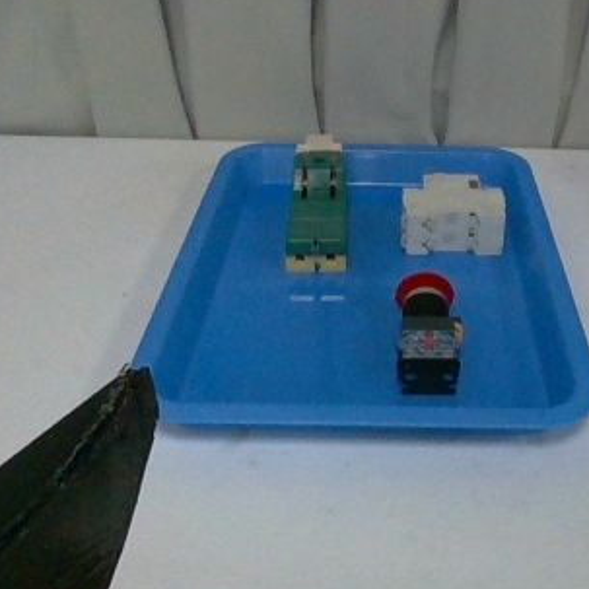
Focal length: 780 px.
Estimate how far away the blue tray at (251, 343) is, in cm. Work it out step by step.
True span ≈ 25.7 cm
Edges: (165, 284), (567, 290)
Apparent span = sqrt((567 - 165)^2 + (290 - 284)^2) = 402 px
Depth = focal length * true span / apparent span = 780 * 25.7 / 402 = 49.9 cm
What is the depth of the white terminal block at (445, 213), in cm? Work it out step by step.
True span ≈ 7.4 cm
Edges: (403, 213), (504, 213)
Apparent span = 504 - 403 = 101 px
Depth = focal length * true span / apparent span = 780 * 7.4 / 101 = 57.1 cm
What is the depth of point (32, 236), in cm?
60.0
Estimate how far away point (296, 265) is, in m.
0.56
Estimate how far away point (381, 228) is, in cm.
61.8
